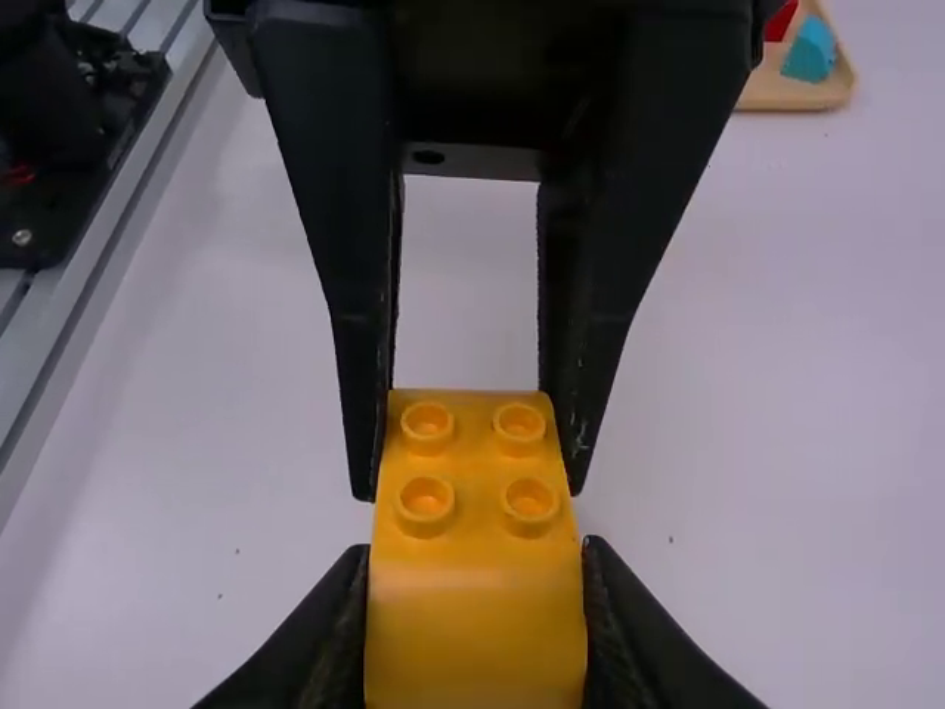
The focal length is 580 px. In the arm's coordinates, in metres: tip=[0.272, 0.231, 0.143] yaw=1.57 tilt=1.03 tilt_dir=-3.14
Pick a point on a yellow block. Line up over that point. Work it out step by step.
Yellow block: at (474, 576)
Spot straight below the gripper: (478, 573)
Error right in the image: about -0.001 m
Error up in the image: about -0.003 m
Image right, in the arm's axes = (cos(yaw), sin(yaw)) = (cos(1.57), sin(1.57)) = (0.001, 1.000)
Image up, in the arm's axes = (-sin(yaw), cos(yaw)) = (-1.000, 0.001)
Move = error right * image right + error up * image up = -0.001 * (0.001, 1.000) + (-0.003) * (-1.000, 0.001) = (0.003, -0.001) m
Goal = tip + move = (0.272, 0.231) + (0.003, -0.001) = (0.275, 0.230) m
Length of the move = sqrt(0.003^2 + (-0.001)^2) = 0.003 m
Lined up before the move (within 0.02 m)? 0.003 < 0.02, so yes
